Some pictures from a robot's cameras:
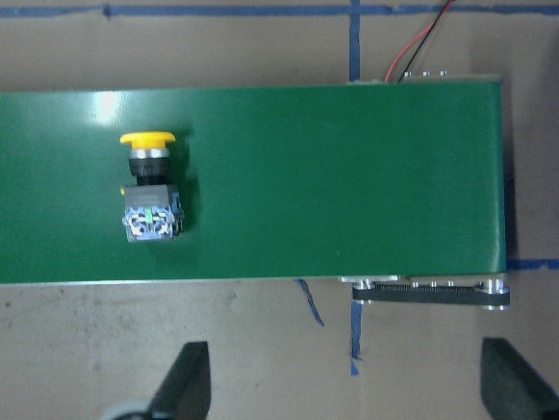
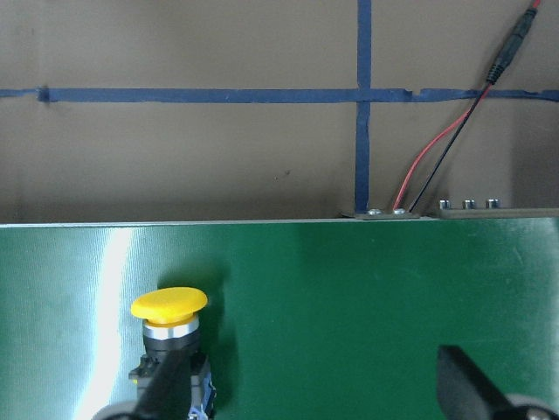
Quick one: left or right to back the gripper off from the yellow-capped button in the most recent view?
right
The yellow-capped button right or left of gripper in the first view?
left
